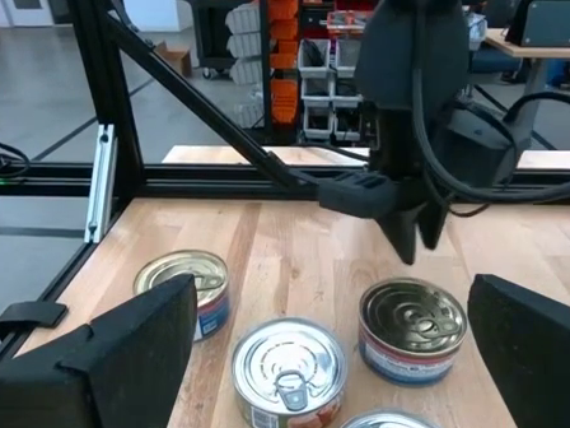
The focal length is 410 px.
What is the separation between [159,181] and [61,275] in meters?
0.20

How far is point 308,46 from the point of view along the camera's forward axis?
7.135 ft

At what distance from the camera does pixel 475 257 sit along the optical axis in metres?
0.46

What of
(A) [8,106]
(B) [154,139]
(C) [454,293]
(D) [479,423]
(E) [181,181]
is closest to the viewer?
(D) [479,423]

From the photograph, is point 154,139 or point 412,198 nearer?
point 412,198

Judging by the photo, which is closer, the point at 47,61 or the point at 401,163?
the point at 401,163

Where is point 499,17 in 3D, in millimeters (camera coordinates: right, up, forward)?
(1116, 1023, 2115)

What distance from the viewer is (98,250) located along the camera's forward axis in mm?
484

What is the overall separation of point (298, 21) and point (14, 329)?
7.419 feet

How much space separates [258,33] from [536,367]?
2.54 metres

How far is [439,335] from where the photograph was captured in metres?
0.31

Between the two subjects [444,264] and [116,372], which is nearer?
[116,372]

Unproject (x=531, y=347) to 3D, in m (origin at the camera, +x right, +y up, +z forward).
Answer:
(0.049, -0.026, 0.080)

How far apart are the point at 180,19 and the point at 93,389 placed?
4.93 meters

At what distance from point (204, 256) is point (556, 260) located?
38.4 centimetres

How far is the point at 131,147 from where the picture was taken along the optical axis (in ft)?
1.79

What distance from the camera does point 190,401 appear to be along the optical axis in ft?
1.03

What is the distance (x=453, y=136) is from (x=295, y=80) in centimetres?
222.2

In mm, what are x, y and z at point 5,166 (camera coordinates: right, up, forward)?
(-425, 72, 626)

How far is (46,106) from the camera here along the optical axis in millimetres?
3271

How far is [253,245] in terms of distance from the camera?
1.597 ft

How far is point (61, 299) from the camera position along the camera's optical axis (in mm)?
413

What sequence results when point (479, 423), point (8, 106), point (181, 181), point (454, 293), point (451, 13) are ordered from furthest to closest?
point (8, 106)
point (181, 181)
point (454, 293)
point (479, 423)
point (451, 13)
